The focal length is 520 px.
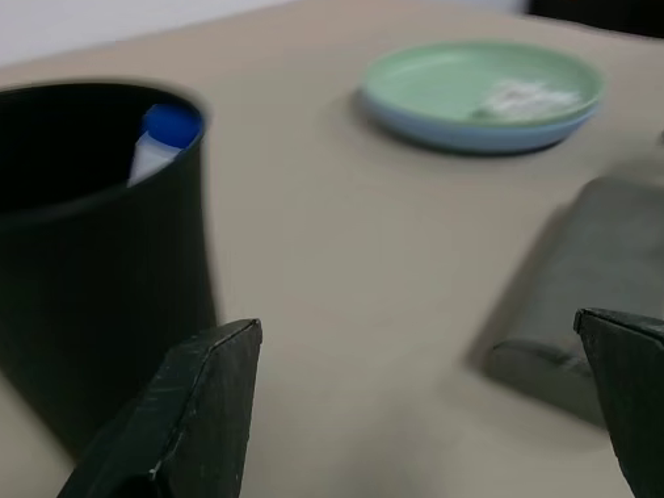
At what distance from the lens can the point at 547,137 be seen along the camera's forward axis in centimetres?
35.4

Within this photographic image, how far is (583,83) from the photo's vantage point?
15.88 inches

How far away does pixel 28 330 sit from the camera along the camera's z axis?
0.119 meters

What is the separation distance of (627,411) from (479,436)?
112mm

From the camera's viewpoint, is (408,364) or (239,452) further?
(408,364)

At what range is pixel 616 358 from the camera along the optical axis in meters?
0.087

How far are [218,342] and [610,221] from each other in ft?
0.745

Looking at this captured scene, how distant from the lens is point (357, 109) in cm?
43.4

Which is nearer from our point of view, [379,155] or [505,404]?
[505,404]

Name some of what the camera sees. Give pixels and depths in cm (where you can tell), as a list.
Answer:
- light blue plate (473, 133)
- marker (164, 141): 14.7 cm

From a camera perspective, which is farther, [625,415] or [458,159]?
[458,159]

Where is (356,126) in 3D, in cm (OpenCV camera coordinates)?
(2.0, -9.5, 40.8)

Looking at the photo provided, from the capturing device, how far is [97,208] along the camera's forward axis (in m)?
0.108

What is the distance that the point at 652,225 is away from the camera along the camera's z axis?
0.796ft

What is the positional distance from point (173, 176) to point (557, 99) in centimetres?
36.0

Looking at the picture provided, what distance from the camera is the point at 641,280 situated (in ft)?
0.693

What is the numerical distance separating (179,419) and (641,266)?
0.719 ft

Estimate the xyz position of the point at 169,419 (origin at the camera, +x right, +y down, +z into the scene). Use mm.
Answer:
(-20, 21, 64)
